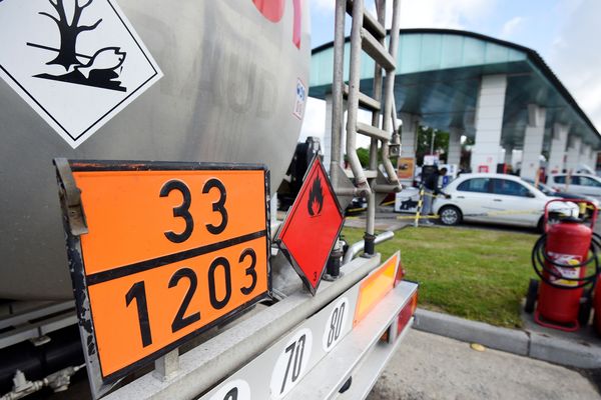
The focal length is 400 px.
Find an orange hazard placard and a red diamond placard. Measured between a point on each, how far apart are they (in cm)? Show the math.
Orange hazard placard: at (163, 252), depth ≈ 71.6 cm
Red diamond placard: at (312, 226), depth ≈ 103.5 cm
Difference in the image plane ≈ 27.6 cm
Depth difference = 103.5 - 71.6 = 31.9 cm
Distance = √(difference in the image plane² + depth difference²) = √(27.6² + 31.9²) = 42.2 cm
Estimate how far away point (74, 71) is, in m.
0.728
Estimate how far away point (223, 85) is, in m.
0.910
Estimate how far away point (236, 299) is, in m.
0.828
